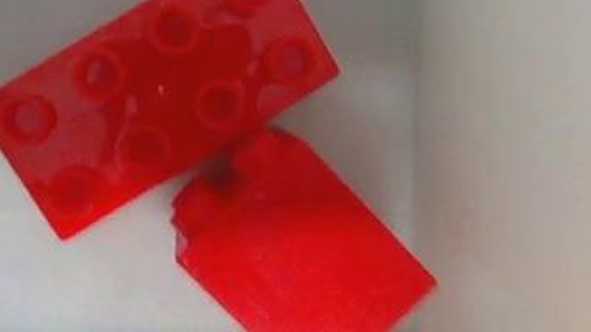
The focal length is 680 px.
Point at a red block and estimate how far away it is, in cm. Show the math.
Location: (278, 238)
Edges: (232, 314), (354, 192)
Apparent size = sqrt((354 - 232)**2 + (314 - 192)**2) = 173 px
Physical size ~ 3.1 cm
Depth = focal length * physical size / apparent size = 680 * 3.1 / 173 = 12.2 cm
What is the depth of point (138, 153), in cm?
12.4
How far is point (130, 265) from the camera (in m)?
0.151
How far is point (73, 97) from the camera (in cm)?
12.1
